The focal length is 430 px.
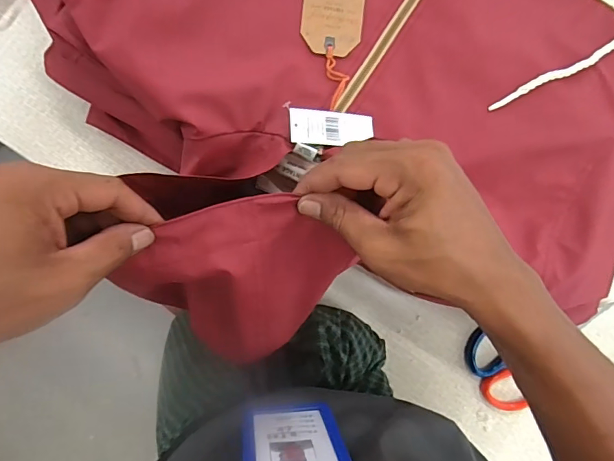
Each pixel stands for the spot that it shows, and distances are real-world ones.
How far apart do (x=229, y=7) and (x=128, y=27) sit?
8.9 cm

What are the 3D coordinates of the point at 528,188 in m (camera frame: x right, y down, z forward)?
(0.208, -0.040, 0.415)

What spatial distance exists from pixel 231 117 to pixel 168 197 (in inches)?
3.53

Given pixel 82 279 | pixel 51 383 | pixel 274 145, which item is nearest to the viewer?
pixel 82 279

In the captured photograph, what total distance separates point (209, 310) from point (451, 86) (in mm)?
305

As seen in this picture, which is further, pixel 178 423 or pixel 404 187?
pixel 178 423

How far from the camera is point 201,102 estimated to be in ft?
1.21

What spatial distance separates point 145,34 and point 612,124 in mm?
434

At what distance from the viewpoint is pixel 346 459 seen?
0.920 ft

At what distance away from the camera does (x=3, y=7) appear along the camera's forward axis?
18.67 inches

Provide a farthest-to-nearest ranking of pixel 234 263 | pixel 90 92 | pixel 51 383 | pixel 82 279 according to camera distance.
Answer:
pixel 51 383, pixel 90 92, pixel 234 263, pixel 82 279

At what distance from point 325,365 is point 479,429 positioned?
0.786 feet

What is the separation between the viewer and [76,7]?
358mm

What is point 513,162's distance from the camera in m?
0.42

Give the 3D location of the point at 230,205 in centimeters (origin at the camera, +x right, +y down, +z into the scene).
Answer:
(-4.7, -1.6, 26.3)

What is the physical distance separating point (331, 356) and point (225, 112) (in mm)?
241

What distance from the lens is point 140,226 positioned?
25.3 centimetres

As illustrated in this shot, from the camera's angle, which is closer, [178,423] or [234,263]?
[234,263]

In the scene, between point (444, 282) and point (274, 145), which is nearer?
point (444, 282)

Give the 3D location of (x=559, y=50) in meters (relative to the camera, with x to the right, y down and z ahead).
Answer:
(0.239, -0.171, 0.415)

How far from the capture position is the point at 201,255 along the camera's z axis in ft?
0.88

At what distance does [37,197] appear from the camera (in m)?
0.19

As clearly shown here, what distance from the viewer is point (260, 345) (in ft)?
1.09
